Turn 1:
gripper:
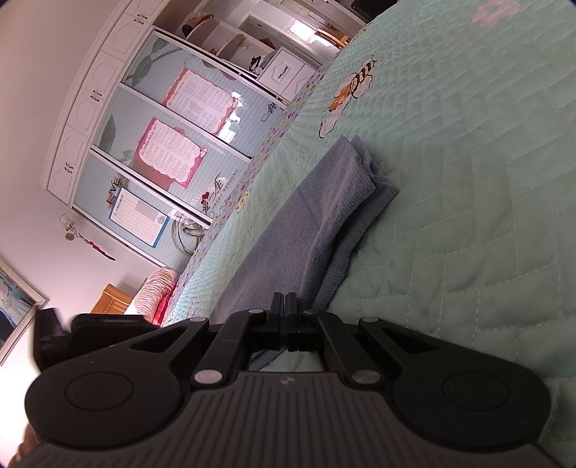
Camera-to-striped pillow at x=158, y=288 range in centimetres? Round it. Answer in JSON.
{"estimate_cm": 159}
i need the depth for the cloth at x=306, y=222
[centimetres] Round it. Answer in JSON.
{"estimate_cm": 18}
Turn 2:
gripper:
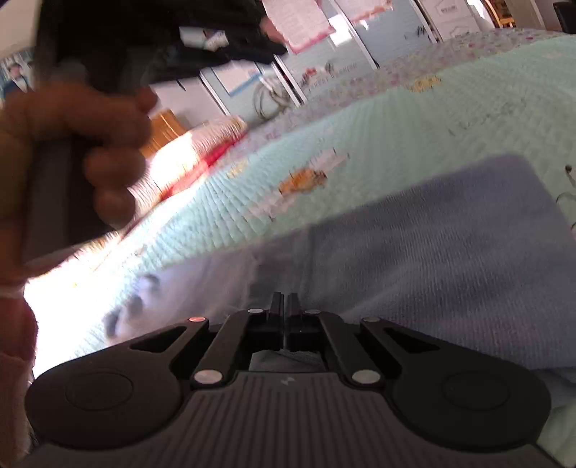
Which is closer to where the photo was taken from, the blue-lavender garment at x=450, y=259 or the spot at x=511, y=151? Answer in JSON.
{"estimate": "blue-lavender garment at x=450, y=259"}
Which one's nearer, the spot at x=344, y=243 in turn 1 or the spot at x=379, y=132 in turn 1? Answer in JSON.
{"estimate": "spot at x=344, y=243 in turn 1"}
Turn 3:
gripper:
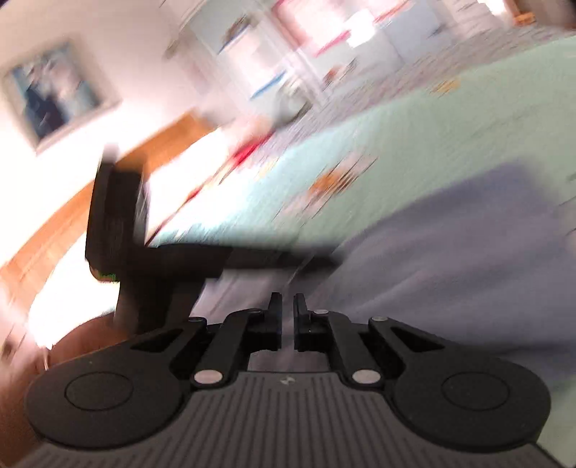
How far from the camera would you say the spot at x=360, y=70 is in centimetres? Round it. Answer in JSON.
{"estimate_cm": 185}
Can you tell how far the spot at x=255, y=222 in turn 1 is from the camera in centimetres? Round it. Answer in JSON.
{"estimate_cm": 40}
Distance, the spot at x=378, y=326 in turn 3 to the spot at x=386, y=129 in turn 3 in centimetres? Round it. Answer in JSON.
{"estimate_cm": 48}
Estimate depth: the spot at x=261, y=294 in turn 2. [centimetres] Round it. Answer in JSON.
{"estimate_cm": 19}
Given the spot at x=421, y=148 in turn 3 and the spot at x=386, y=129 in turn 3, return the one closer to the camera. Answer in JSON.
{"estimate": "spot at x=421, y=148 in turn 3"}
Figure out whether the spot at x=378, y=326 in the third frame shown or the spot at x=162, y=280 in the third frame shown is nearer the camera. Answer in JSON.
{"estimate": "spot at x=378, y=326 in the third frame shown"}
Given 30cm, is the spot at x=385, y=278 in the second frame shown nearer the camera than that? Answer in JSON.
{"estimate": true}
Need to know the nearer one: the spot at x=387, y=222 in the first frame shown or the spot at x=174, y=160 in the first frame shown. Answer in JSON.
{"estimate": "spot at x=387, y=222 in the first frame shown"}
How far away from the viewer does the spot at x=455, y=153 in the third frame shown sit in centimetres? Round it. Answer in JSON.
{"estimate_cm": 26}
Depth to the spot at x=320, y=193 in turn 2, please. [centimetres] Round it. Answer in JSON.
{"estimate_cm": 31}
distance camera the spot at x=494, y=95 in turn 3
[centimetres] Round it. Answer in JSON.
{"estimate_cm": 31}
